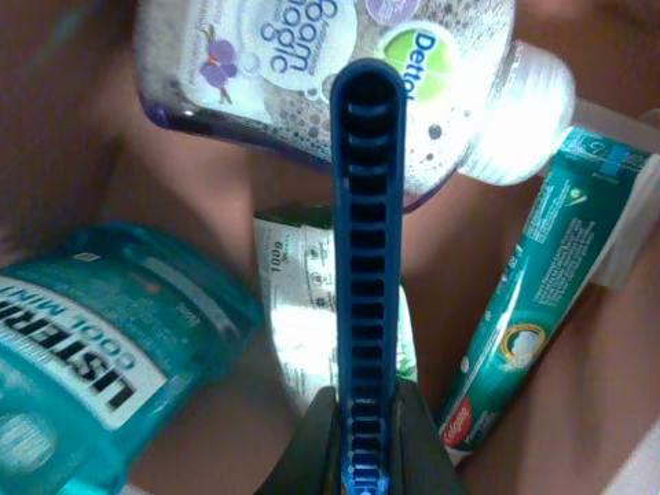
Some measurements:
distance point [629, 347] to point [437, 381] (centimeters) = 8
point [41, 468] z-depth (centimeters) = 9
point [370, 231] camera range (centimeters) = 7
distance from camera to point [376, 267] (centimeters) = 7
sensor-to-point [572, 444] distance (centimeters) = 13
point [572, 444] ↔ point [376, 267] distance (centimeters) = 10
camera-to-point [437, 381] distance (centimeters) = 19
lens-to-point [629, 347] distance (centimeters) = 12
